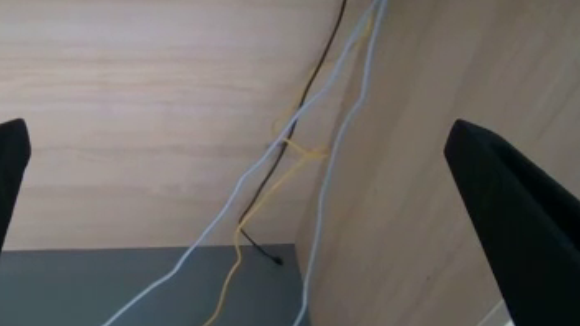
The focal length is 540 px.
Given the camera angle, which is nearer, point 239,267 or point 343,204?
point 343,204

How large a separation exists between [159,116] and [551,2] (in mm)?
585

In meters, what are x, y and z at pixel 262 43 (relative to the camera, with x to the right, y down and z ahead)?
(-0.044, -0.179, 0.827)

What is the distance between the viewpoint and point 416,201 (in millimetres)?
732

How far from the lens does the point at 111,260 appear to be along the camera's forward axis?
3.602 feet

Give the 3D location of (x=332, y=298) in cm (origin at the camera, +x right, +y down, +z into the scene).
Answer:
(7.0, 24.7, 101.2)

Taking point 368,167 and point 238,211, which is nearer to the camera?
point 368,167

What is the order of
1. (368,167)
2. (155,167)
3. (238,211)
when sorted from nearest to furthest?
1. (368,167)
2. (155,167)
3. (238,211)

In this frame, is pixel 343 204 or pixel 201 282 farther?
pixel 201 282

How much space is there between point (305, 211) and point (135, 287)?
0.378 m

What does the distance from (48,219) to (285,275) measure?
1.645 feet

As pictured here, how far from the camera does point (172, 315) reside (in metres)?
1.063

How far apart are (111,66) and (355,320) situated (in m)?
0.563

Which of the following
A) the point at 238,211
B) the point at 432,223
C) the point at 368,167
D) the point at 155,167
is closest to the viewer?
the point at 432,223

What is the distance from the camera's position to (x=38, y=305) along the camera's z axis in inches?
39.85

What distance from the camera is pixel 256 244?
119.2 cm

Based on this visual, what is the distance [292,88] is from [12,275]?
678mm

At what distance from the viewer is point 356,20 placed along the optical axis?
811mm

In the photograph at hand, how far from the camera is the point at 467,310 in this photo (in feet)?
2.090

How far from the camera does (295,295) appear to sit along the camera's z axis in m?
1.145

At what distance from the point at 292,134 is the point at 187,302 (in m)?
0.411

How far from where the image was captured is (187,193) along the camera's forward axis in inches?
40.95

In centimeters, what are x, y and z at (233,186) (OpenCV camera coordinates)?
(-11.3, 4.8, 104.9)
